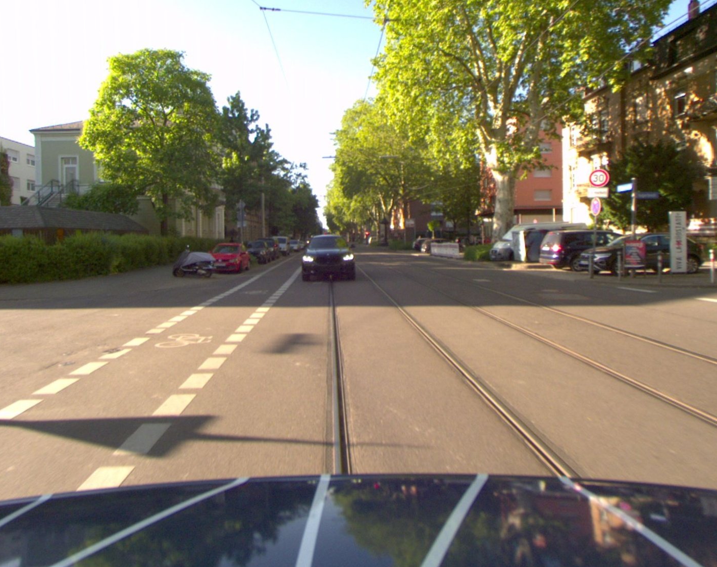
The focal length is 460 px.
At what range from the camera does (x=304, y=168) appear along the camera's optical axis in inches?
2754

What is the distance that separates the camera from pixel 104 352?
276 inches

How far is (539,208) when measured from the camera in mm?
56234

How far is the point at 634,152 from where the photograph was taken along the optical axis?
3037cm

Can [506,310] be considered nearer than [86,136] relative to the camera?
Yes

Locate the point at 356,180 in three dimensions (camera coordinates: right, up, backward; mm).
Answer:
(-489, 13365, -59117)

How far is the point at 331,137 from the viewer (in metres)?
60.6

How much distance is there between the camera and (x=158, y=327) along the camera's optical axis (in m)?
8.92

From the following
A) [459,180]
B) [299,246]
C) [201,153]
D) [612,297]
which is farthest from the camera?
[299,246]

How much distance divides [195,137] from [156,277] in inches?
488

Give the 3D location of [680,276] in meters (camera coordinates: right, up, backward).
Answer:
(11.86, 0.36, -18.25)

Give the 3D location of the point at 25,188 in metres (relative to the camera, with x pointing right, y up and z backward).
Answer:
(-35.61, 10.11, -46.28)

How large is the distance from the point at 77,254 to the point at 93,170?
19.5 m

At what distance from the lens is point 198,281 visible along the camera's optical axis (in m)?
18.5

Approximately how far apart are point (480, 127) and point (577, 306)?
2153cm

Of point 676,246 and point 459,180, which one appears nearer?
point 676,246

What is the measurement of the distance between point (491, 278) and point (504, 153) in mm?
14019

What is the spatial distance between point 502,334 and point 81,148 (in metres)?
35.4

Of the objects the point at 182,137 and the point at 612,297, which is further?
the point at 182,137

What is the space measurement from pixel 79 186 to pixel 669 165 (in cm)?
3966

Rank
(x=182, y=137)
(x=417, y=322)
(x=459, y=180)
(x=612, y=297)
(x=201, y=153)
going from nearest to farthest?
(x=417, y=322) → (x=612, y=297) → (x=182, y=137) → (x=201, y=153) → (x=459, y=180)

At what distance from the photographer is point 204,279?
18897 millimetres

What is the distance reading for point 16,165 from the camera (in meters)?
44.7
